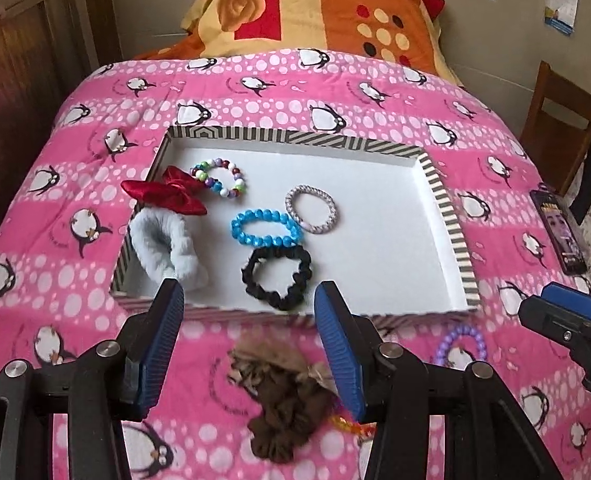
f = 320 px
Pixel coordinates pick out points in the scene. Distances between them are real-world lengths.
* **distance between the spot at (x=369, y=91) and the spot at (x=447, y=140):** 5.9 in
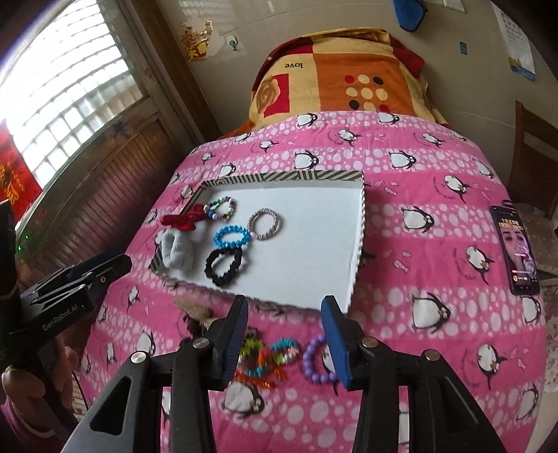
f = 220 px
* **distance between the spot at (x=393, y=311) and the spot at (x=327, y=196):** 8.4 in
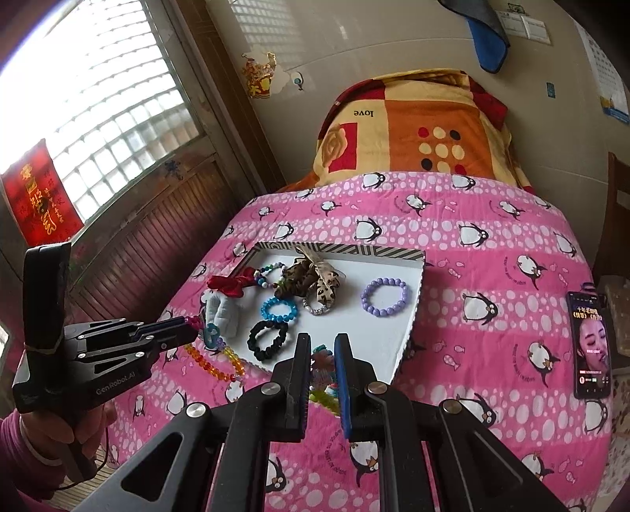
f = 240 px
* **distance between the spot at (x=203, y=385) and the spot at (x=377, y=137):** 25.4 in
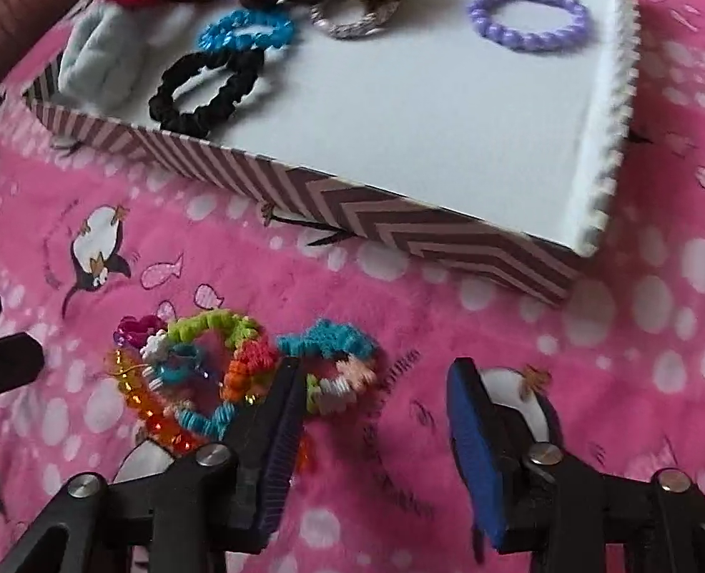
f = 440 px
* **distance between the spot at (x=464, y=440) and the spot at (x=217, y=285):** 4.2 in
